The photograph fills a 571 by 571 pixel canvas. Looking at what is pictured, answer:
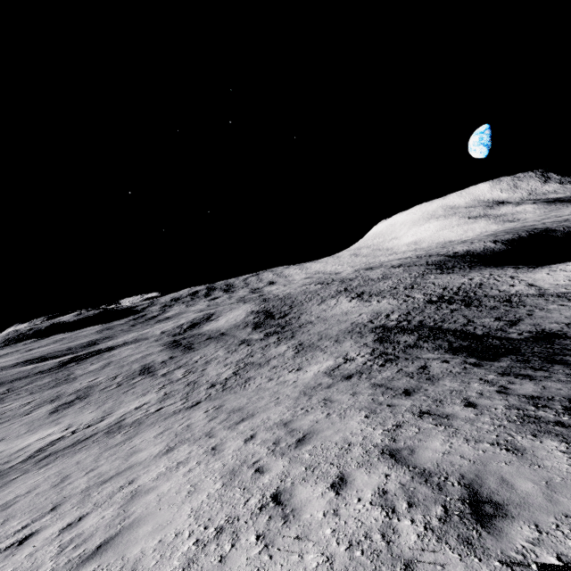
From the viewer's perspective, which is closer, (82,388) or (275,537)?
(275,537)

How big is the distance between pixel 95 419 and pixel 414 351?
20.4 m

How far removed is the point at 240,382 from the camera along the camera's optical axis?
61.6ft

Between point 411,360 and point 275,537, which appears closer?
point 275,537

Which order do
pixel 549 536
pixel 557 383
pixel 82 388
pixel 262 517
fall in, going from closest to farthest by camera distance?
1. pixel 549 536
2. pixel 262 517
3. pixel 557 383
4. pixel 82 388

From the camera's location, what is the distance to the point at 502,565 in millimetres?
2596

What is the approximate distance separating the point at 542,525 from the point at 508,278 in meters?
46.9

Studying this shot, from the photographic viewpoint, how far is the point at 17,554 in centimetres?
548

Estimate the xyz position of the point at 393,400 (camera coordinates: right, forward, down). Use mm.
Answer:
(3254, 8570, 3442)

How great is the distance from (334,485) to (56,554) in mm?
5061

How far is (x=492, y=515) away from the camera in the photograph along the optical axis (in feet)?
10.5

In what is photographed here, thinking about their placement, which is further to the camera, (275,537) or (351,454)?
(351,454)

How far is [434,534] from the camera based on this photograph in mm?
3121

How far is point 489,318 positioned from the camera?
24750mm

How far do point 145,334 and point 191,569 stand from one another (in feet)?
242

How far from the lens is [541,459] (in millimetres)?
4027

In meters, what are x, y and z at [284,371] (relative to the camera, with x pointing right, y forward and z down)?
(-0.09, 19.09, 5.76)

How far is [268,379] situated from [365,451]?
1280 cm

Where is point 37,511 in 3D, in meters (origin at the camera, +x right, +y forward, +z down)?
(-6.46, 7.43, 5.88)

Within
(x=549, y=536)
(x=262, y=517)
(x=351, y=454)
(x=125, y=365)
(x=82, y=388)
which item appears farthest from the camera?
(x=125, y=365)

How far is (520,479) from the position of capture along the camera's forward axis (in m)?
3.70

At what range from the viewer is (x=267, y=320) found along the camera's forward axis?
170 feet

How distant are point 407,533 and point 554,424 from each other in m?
3.74
